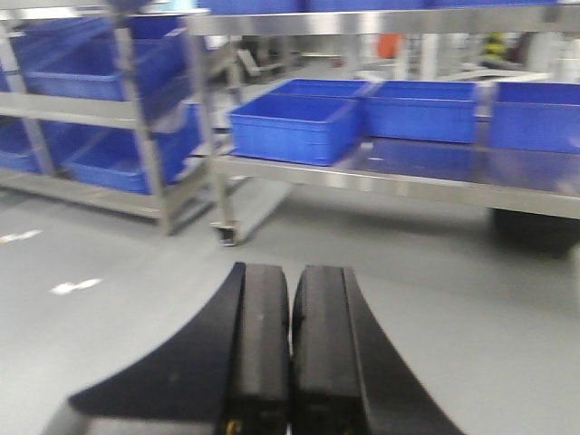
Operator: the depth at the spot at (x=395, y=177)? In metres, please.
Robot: 1.467 metres.
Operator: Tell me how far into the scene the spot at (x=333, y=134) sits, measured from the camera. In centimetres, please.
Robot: 160.4 centimetres.
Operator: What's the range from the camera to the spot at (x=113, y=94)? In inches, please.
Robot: 73.2 inches.
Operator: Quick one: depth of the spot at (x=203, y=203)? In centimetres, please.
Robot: 217.3 centimetres.
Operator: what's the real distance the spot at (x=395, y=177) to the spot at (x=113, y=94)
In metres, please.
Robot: 1.194 metres.
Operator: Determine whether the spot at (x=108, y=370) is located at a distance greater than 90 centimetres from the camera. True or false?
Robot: True.
